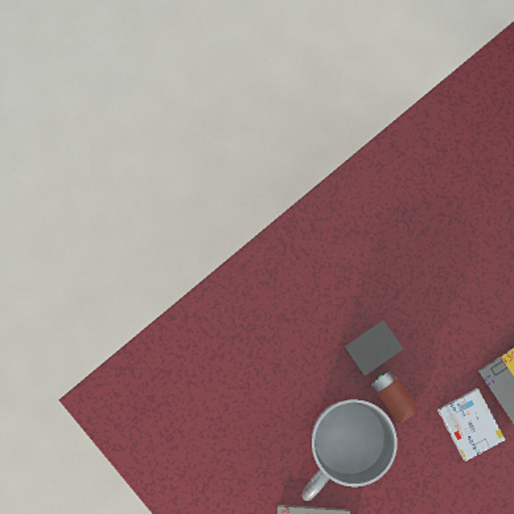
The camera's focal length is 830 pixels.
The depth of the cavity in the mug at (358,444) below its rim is 74 mm.
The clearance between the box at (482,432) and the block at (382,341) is 73 mm.
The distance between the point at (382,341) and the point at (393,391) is 53 mm.
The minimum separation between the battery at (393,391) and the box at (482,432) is 21 mm.
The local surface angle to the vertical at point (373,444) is 90 degrees.
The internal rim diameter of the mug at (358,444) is 76 mm.
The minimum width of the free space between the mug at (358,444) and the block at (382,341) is 26 mm.
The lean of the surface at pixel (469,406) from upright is 90 degrees.
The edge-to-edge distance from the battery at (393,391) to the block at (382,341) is 9 mm.
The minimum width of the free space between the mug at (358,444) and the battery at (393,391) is 11 mm.
